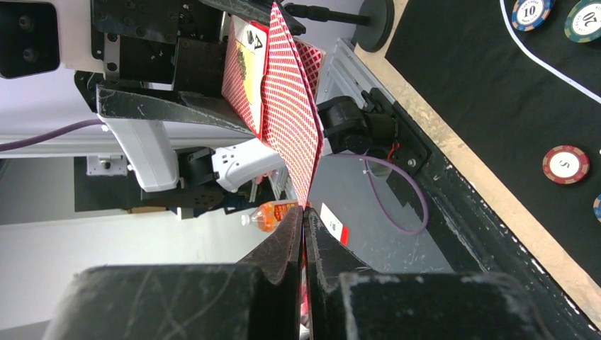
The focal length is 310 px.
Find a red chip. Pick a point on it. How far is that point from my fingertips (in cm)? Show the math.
Where the fingertips would meet: pixel (302, 228), depth ≈ 14.8 cm
Red chip: pixel (566, 164), depth ≈ 31.3 cm
Ahead = object depth - fingertip depth = 31.3 - 14.8 = 16.5 cm
Right of the fingertips ≈ 27.0 cm
Down from the fingertips ≈ -3.6 cm
Total distance = √(ahead² + right² + down²) = √(16.5² + 27.0² + (-3.6)²) = 31.8 cm
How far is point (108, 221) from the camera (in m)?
2.49
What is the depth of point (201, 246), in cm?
251.8
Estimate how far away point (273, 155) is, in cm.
49.9
